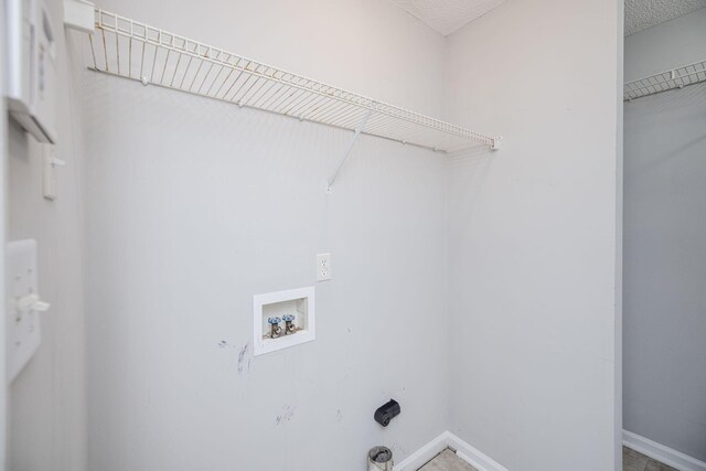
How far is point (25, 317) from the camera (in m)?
0.34
